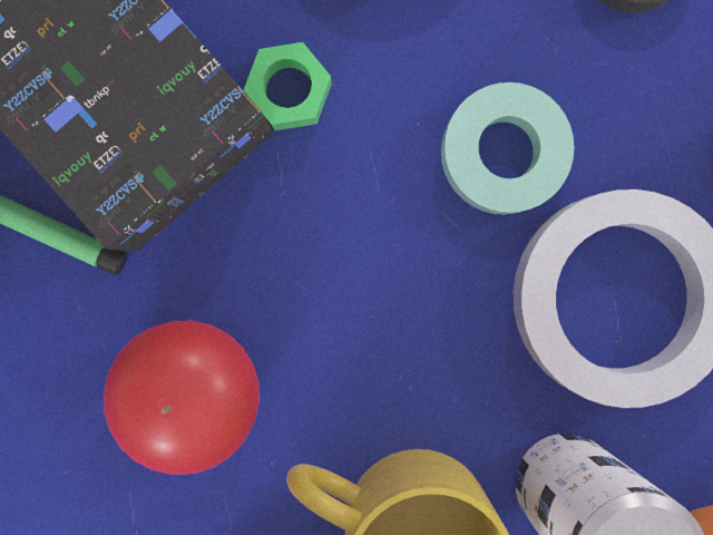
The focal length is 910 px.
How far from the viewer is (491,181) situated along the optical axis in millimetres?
461

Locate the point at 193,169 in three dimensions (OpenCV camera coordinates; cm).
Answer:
(-7.4, -4.4, 41.5)

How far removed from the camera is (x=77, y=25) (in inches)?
16.32

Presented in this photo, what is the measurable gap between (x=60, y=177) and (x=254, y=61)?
11.3 cm

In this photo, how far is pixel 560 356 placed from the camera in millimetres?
457

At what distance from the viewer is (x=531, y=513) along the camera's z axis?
43.3 cm

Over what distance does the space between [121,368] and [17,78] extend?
13.9cm

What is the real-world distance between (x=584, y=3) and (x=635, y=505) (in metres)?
0.267

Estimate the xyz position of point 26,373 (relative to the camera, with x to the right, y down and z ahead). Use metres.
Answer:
(-0.172, 0.055, 0.479)

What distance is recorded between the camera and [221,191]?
1.574 ft

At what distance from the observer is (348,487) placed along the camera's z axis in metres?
0.456

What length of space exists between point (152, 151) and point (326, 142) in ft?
0.334

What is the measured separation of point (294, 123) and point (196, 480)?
0.193 metres

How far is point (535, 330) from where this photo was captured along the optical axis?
457 millimetres

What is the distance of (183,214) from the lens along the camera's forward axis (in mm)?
480

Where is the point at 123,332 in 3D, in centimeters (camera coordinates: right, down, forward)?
(-12.2, 3.4, 47.9)

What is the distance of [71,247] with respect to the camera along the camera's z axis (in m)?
0.466
